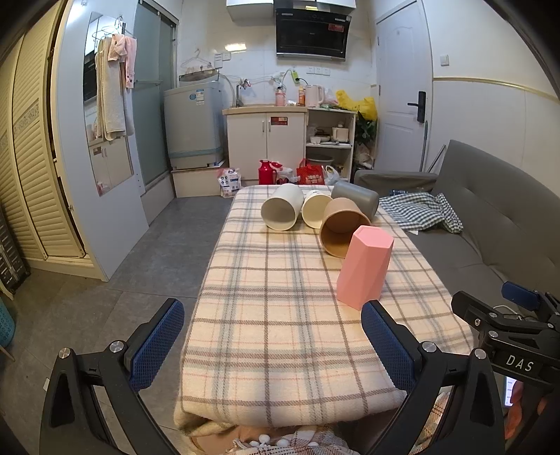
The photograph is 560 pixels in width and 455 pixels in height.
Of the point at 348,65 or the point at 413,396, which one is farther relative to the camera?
the point at 348,65

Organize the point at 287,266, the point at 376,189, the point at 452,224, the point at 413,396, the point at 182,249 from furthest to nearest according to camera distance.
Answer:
the point at 182,249 → the point at 376,189 → the point at 452,224 → the point at 287,266 → the point at 413,396

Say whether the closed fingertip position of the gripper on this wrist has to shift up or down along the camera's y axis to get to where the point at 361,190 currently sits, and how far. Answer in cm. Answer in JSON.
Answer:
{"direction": "up", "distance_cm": 14.6}

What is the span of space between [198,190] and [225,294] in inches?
73.29

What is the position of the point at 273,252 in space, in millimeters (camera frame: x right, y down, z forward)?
(2, 22, 367)

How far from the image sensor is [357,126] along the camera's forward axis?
1.787 m

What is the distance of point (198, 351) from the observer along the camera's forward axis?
209 mm

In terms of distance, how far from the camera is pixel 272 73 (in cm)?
173.6

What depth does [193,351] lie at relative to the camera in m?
0.209

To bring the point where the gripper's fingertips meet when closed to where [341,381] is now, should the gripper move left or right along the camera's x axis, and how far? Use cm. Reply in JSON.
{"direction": "right", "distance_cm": 7.1}

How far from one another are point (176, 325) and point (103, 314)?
3.554 ft

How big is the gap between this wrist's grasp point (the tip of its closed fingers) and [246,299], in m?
0.159

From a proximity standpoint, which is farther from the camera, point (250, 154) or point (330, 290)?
point (250, 154)

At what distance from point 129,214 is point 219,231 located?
647 millimetres

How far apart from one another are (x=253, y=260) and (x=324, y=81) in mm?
2287

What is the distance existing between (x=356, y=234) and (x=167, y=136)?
1983 millimetres

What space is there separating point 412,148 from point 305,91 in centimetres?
112.9

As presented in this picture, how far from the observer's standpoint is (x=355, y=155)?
2060 millimetres

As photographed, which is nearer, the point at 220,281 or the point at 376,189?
the point at 220,281

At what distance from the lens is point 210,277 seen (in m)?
0.313

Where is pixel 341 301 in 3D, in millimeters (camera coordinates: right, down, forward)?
(93, 83, 273)

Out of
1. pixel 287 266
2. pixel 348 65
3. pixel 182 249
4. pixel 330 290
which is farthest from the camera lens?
pixel 348 65

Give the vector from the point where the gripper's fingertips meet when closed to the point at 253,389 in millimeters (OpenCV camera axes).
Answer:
(-18, 113, 44)

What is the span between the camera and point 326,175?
185.8cm

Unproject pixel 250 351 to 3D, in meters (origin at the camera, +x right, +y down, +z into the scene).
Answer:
(-0.024, 0.123, 0.212)

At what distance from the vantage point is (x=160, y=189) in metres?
1.680

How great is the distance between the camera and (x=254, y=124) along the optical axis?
170.7cm
